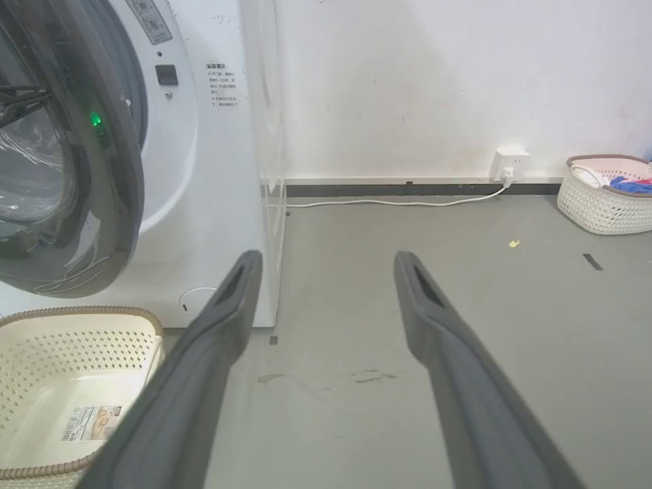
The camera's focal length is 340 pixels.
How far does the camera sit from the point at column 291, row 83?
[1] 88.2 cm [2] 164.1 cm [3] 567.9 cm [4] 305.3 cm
1
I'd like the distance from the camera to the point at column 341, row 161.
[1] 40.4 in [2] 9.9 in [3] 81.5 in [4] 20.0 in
1
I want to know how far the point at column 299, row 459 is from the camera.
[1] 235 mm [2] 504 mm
2
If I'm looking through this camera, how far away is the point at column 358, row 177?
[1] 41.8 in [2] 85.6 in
1
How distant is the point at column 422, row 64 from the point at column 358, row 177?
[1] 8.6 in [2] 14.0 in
2
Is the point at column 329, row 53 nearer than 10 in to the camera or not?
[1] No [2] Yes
1
